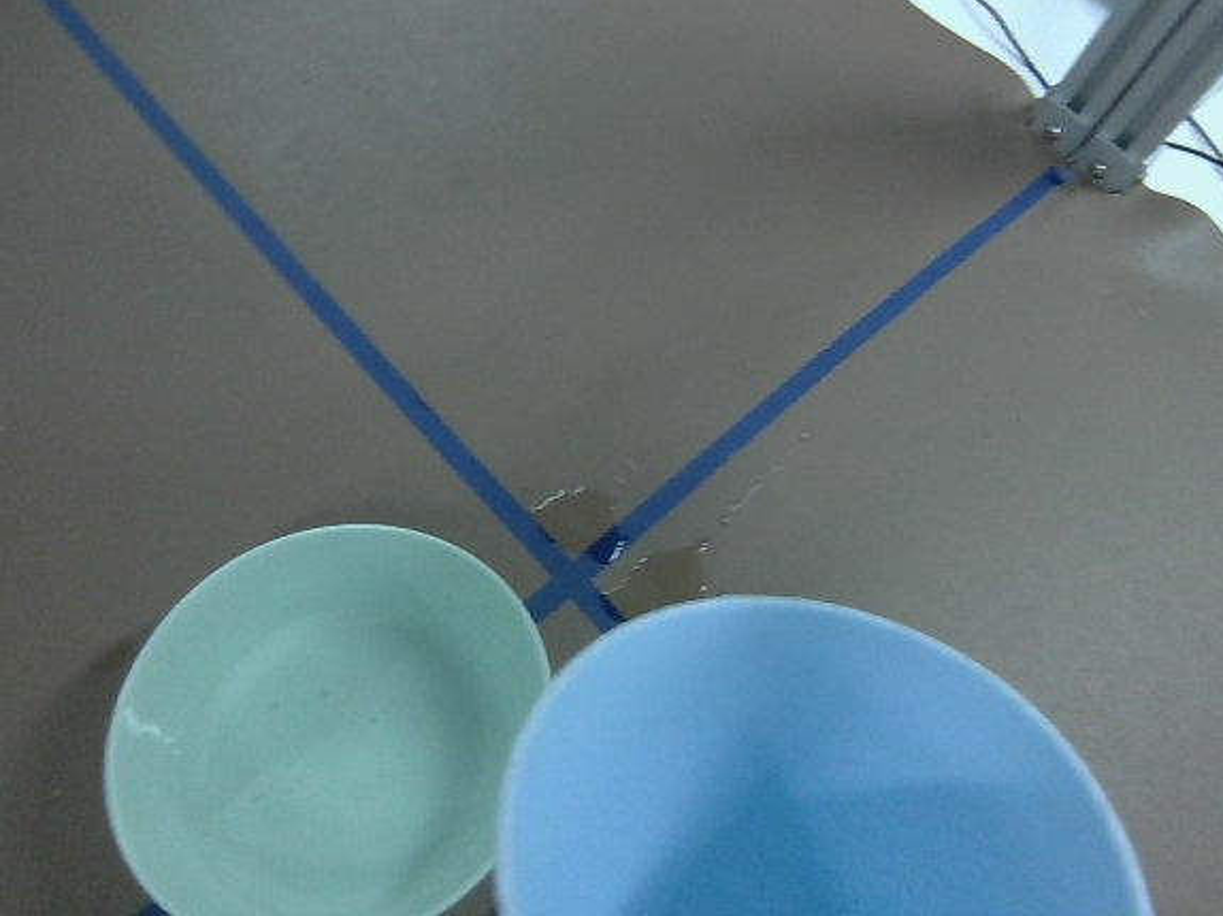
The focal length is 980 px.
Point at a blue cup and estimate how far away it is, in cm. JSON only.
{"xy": [746, 755], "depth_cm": 17.6}
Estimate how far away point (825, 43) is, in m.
0.57
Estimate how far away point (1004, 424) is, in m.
0.45
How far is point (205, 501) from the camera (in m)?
0.35
